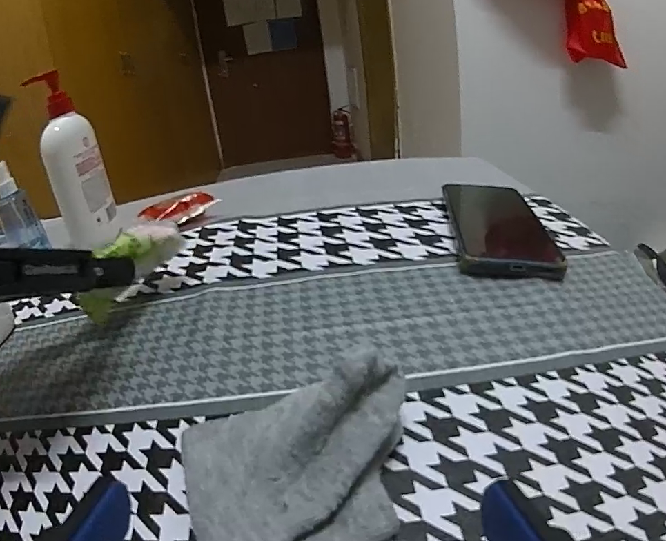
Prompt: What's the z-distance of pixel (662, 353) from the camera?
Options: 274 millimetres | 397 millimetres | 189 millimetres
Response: 189 millimetres

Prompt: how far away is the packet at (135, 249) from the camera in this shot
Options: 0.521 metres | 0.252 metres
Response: 0.252 metres

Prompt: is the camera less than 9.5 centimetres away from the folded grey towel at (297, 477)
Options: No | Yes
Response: No

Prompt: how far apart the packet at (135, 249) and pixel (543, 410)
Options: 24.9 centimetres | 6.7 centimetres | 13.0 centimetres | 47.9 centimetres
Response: 24.9 centimetres

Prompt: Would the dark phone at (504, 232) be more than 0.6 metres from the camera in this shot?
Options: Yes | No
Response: No

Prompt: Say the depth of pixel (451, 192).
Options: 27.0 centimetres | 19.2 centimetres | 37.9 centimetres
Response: 37.9 centimetres

